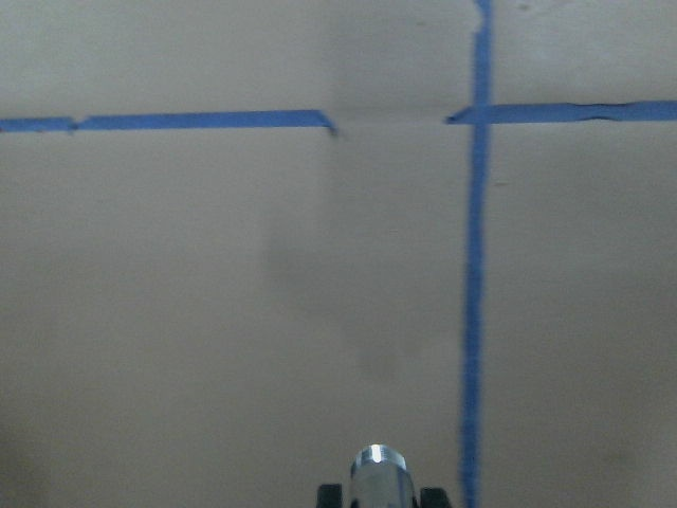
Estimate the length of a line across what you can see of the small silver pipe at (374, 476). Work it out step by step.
Actual size ≈ 1.9 cm
Opposite edges: (351, 476), (409, 476)
Size in pixels = 409 - 351 = 58 px
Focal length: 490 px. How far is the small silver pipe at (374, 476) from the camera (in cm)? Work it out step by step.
Distance from the camera = focal length · actual size / size in pixels = 490 · 1.9 / 58 = 16.1 cm
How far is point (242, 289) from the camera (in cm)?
29.4
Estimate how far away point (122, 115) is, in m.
0.324
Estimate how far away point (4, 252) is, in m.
0.343
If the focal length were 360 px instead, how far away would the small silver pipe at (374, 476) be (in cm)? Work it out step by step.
Distance from the camera = focal length · actual size / size in pixels = 360 · 1.9 / 58 = 11.8 cm
